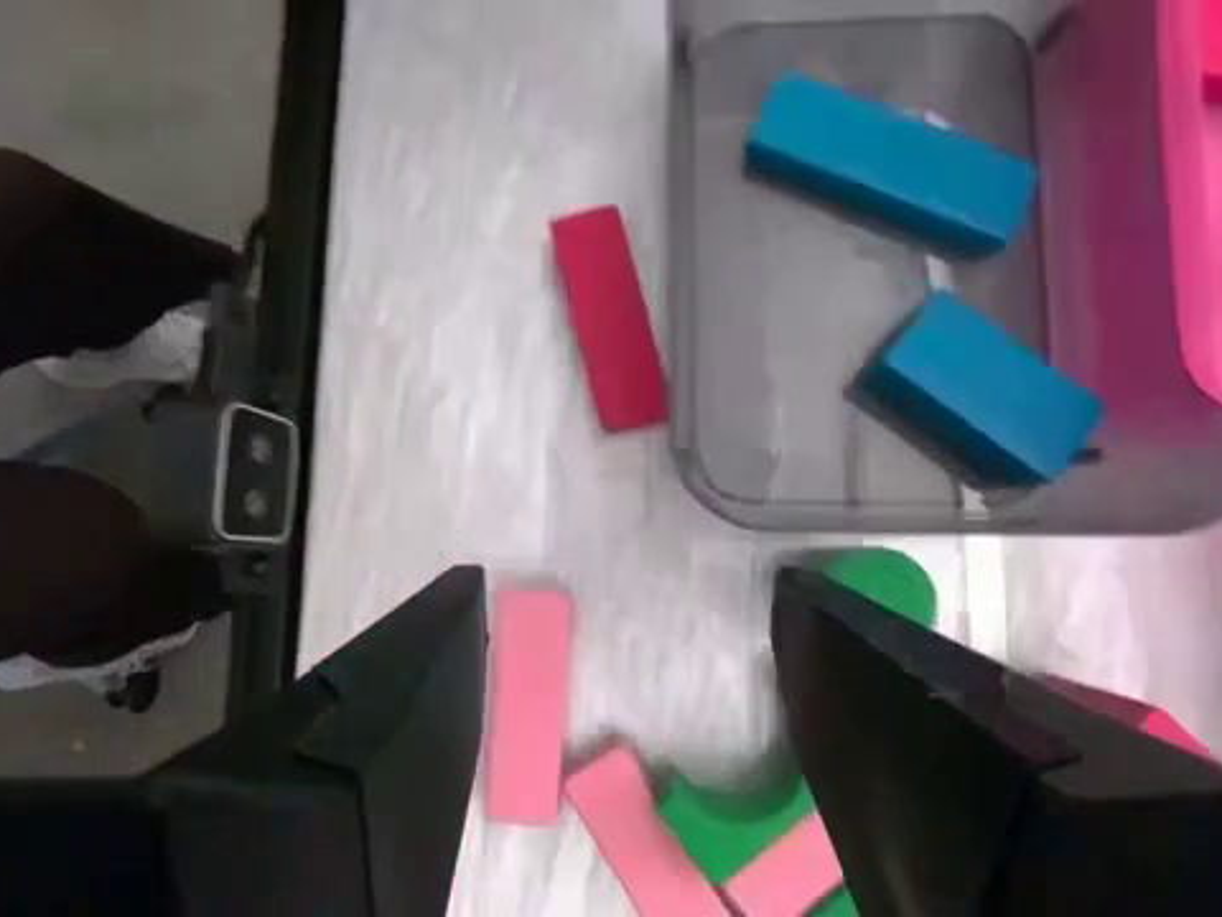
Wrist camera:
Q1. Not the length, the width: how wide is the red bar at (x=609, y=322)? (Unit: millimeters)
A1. Approx. 26 millimeters

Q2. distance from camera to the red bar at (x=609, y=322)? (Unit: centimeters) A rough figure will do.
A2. Approx. 28 centimeters

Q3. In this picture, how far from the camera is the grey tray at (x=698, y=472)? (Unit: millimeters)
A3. Approx. 280 millimeters

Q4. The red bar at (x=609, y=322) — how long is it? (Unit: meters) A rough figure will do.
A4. Approx. 0.08 meters

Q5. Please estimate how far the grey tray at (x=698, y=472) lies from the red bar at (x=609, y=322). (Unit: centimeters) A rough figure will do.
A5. Approx. 6 centimeters

